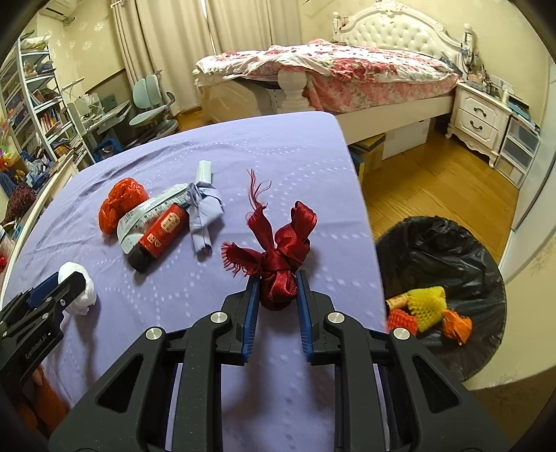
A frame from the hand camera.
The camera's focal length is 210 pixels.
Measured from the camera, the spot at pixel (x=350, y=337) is 7 cm away.
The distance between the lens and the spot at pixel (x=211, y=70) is 106 cm.
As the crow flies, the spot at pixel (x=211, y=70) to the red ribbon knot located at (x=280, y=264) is 145 cm.
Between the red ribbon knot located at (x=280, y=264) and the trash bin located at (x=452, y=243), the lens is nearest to the red ribbon knot.
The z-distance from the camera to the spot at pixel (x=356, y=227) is 16 cm.
